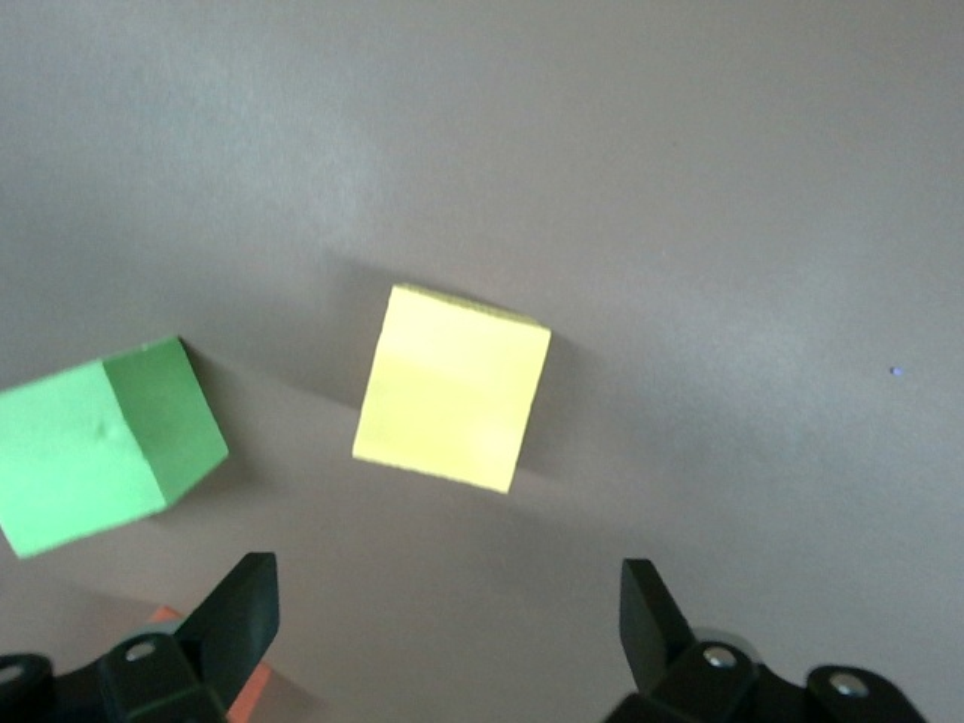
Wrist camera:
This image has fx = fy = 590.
In a Ken Burns effect going from the yellow block at (452, 389) to the green block at (106, 445), does the view drift right or left?
left
Numbering the items starting from the image's right edge, which gets number 1, the green block at (106, 445) or the yellow block at (452, 389)?
the yellow block
